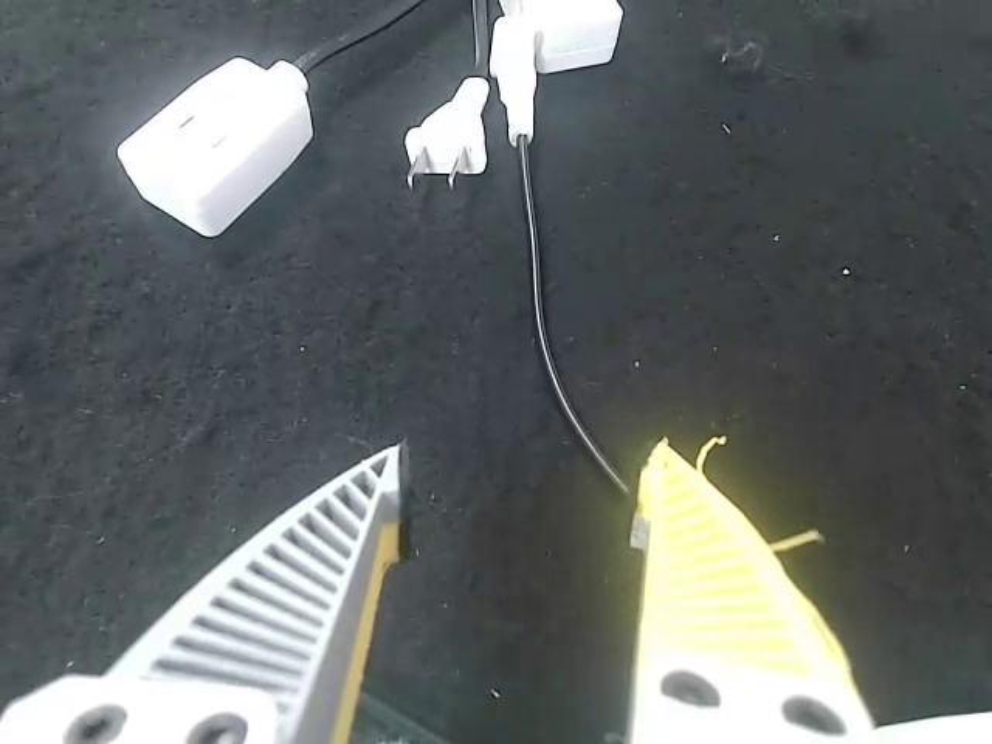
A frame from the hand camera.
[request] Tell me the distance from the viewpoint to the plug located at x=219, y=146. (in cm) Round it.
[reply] 19 cm.
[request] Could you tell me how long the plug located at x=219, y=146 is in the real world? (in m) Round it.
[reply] 0.06 m.
